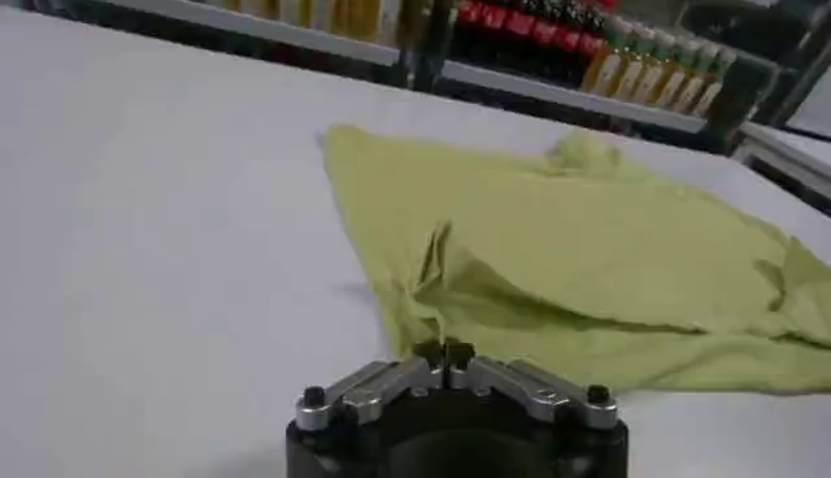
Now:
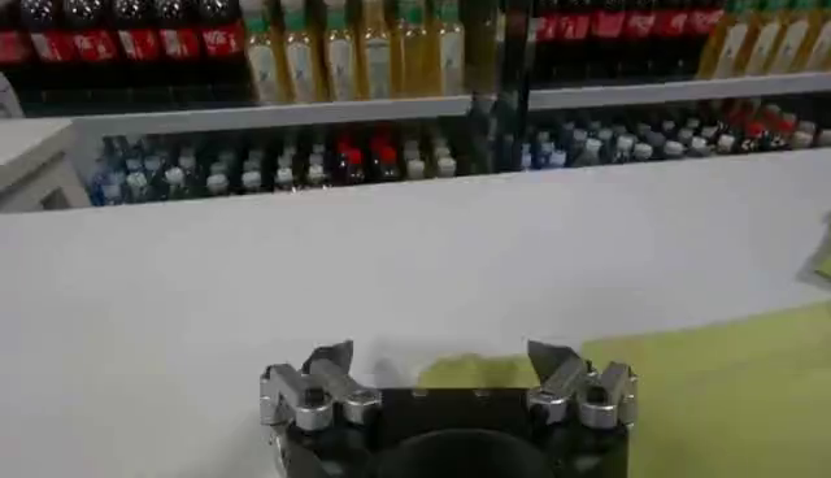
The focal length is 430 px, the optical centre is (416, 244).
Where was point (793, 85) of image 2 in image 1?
[644, 115]
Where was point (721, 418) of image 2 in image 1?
[457, 205]
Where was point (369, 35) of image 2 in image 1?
out of view
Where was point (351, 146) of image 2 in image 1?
hidden
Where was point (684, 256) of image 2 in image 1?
[486, 152]
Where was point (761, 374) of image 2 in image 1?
[491, 198]
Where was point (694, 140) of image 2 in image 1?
hidden
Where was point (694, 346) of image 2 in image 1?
[463, 181]
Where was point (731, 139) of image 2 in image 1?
hidden
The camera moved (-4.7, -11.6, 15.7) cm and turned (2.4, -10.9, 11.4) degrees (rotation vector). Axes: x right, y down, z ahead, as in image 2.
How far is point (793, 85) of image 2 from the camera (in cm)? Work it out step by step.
Same point in image 1: (644, 115)
Lens distortion: small
Without the rotation = (644, 115) rotated by (-2.4, 10.9, -11.4) degrees = (723, 64)
Parallax in x = 723 - 793 = -70 px
Pixels from centre = 723 - 416 = 307 px
Depth = (focal length * move right - pixels from centre * move ahead) / parallax = (430 * (-4.7) - 307 * 15.7) / (-70) = (-2021 - 4819.9) / (-70) = -6840.9 / (-70) = 97.7 cm
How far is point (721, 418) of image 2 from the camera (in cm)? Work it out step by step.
Same point in image 1: (457, 205)
Lens distortion: small
Without the rotation = (457, 205) rotated by (-2.4, 10.9, -11.4) degrees = (534, 206)
Parallax in y = 206 - 418 = -212 px
Pixels from centre = 206 - 244 = -38 px
Depth = (focal length * move down - pixels from centre * move ahead) / parallax = (430 * (-11.6) - (-38) * 15.7) / (-212) = (-4988 - (-596.6)) / (-212) = -4391.4 / (-212) = 20.7 cm
